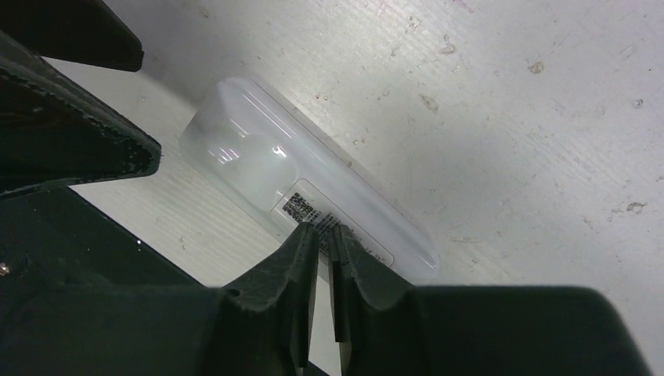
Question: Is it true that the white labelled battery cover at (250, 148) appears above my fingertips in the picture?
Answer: Yes.

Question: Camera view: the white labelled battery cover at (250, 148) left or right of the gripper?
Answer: Left.

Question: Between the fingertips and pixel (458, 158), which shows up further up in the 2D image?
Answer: Pixel (458, 158).

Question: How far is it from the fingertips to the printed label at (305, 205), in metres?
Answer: 0.013 metres.

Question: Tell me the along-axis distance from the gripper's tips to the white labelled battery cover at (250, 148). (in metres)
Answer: 0.025 metres.

